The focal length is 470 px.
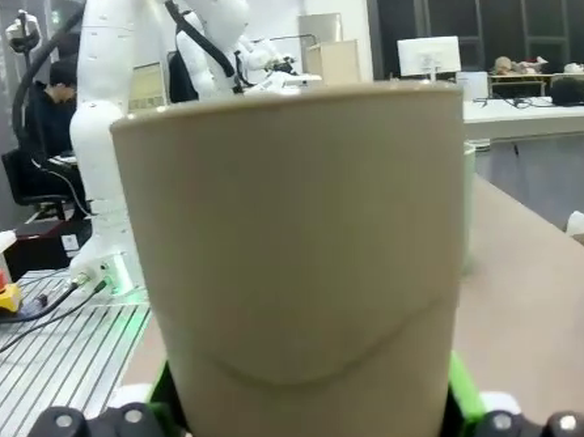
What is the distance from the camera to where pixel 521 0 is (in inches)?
212.51

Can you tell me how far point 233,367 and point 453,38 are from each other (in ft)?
17.913

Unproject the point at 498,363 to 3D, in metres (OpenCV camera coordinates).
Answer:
(0.194, 0.137, 0.398)

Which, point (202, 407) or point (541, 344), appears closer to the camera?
point (202, 407)

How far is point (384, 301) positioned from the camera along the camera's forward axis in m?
0.073

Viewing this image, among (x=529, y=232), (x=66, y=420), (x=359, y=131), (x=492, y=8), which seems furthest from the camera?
(x=492, y=8)

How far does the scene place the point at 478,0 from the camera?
5.419 m

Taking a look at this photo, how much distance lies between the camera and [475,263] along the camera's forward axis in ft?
1.941

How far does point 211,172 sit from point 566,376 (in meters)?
0.418

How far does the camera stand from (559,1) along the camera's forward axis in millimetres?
5374

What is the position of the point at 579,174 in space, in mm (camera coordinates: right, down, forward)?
(2580, -366, 3642)

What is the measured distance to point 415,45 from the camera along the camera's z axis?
16.358 feet

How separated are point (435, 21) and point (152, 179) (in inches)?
248.69

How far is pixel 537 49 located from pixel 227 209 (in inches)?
274.00

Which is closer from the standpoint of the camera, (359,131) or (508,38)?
(359,131)

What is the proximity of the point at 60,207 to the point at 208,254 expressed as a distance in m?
3.351

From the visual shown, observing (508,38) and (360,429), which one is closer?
(360,429)

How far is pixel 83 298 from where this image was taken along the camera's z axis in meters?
0.889

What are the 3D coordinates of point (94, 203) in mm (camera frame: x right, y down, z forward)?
(-392, -28, 877)

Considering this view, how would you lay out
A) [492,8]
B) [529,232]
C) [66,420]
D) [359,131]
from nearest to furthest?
[359,131], [66,420], [529,232], [492,8]

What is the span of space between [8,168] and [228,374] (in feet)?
10.974

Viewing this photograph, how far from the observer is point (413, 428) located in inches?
3.42

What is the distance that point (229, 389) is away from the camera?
0.080 metres
